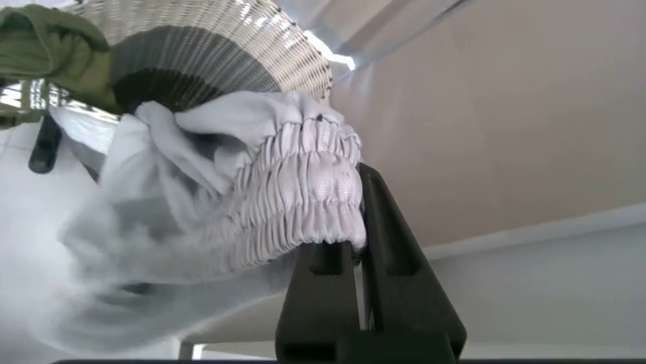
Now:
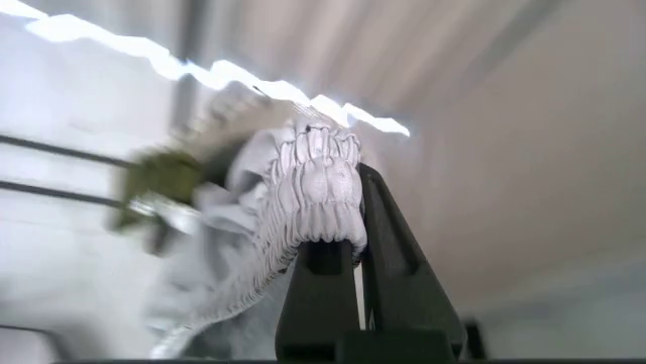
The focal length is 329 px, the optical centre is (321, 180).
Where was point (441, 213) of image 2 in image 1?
[380, 154]
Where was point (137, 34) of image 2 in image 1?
out of view
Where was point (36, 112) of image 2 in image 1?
out of view
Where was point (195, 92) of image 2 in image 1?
out of view
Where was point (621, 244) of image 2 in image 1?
[548, 201]
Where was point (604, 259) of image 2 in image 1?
[531, 213]
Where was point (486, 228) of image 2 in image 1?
[424, 173]
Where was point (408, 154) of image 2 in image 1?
[352, 86]
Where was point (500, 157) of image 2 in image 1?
[450, 103]
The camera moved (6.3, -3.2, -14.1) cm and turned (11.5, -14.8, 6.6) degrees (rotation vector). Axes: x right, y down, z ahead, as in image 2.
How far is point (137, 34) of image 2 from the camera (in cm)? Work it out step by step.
In image 1: out of view, so can't triangulate
Depth: about 130.0 cm
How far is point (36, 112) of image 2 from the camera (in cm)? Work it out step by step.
In image 1: out of view, so can't triangulate
Depth: about 103.1 cm
